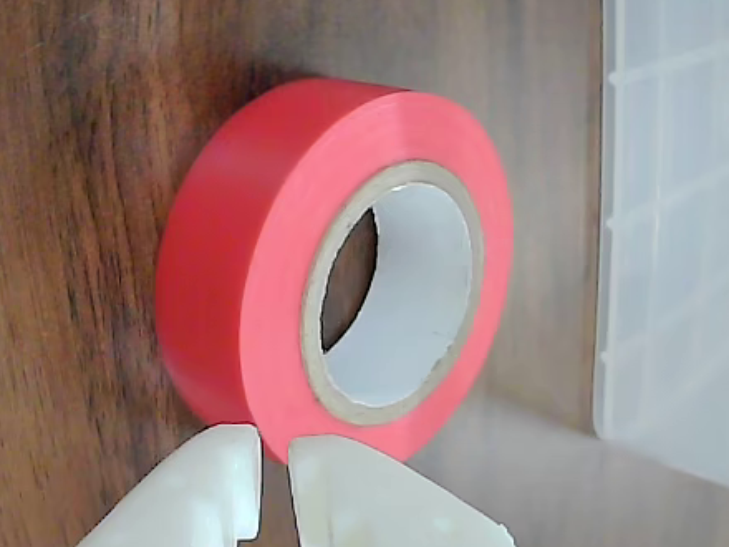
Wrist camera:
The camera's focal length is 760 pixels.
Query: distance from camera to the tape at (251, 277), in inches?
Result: 4.1 inches
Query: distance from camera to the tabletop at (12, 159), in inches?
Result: 3.8 inches
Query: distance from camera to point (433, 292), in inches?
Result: 5.6 inches
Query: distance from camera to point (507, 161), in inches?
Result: 7.0 inches
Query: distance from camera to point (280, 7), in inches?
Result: 4.7 inches
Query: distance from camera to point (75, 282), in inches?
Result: 4.3 inches
